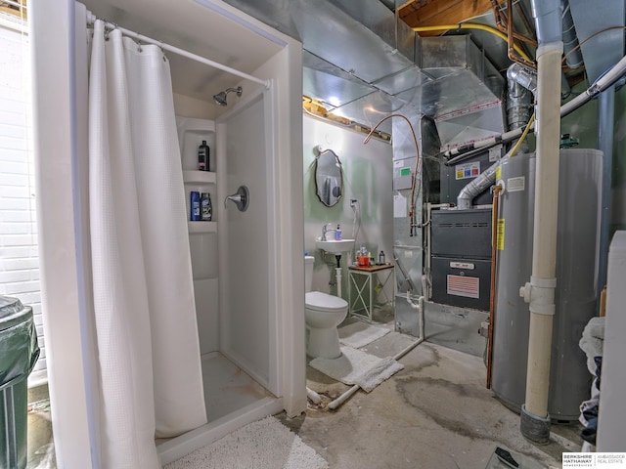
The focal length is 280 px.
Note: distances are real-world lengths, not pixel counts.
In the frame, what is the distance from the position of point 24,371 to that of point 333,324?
173 cm

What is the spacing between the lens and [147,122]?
50.4 inches

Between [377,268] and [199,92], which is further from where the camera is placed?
[377,268]

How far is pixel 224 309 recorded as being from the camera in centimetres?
230

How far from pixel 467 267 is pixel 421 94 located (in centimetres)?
153

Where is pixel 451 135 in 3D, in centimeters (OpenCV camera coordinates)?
(140, -100, 279)

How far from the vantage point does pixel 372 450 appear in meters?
1.37

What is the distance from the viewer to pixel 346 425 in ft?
5.10

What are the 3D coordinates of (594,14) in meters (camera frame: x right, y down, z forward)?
(1.51, -1.19, 1.49)

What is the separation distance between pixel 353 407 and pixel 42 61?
2167mm

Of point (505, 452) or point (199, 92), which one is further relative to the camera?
point (199, 92)

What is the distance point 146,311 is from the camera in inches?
48.5

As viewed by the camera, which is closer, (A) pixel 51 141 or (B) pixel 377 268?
(A) pixel 51 141

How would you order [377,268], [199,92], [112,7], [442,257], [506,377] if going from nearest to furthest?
1. [112,7]
2. [506,377]
3. [199,92]
4. [442,257]
5. [377,268]

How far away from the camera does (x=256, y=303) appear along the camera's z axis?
190cm

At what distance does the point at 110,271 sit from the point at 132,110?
29.0 inches

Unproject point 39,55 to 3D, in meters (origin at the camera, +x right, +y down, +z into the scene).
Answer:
(-0.93, -0.61, 0.94)

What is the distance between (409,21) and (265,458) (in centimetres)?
302

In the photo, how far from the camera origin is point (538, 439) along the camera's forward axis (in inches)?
55.0

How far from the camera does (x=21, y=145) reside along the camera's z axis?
1.64 meters

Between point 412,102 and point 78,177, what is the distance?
2.50 m

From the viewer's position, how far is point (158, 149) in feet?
4.21

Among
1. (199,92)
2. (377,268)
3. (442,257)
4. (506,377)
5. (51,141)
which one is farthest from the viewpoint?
(377,268)
